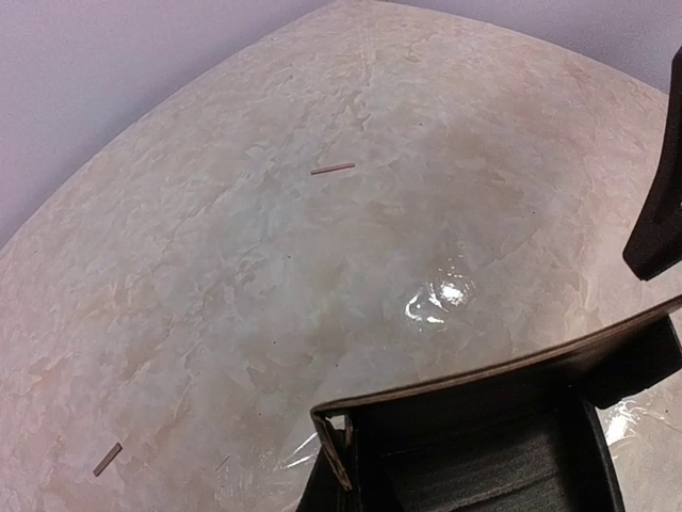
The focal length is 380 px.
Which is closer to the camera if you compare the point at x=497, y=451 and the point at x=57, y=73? the point at x=497, y=451
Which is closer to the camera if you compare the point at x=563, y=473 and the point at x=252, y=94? the point at x=563, y=473
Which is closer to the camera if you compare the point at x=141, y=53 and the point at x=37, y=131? the point at x=37, y=131
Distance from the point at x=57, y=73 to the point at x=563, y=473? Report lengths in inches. around 21.7 in
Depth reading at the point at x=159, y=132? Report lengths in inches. around 14.6 in
